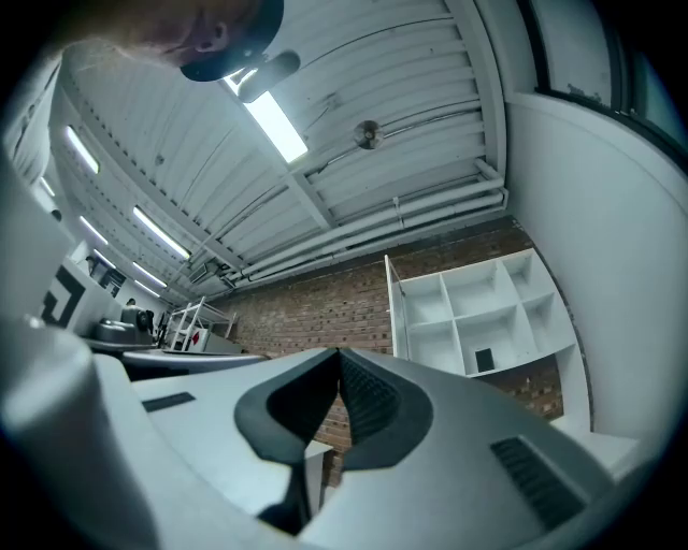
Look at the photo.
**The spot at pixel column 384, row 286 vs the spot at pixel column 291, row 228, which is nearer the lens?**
The spot at pixel column 384, row 286.

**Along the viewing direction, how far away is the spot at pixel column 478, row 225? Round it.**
Approx. 1.3 m.

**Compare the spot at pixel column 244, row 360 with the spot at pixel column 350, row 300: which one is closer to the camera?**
The spot at pixel column 244, row 360.

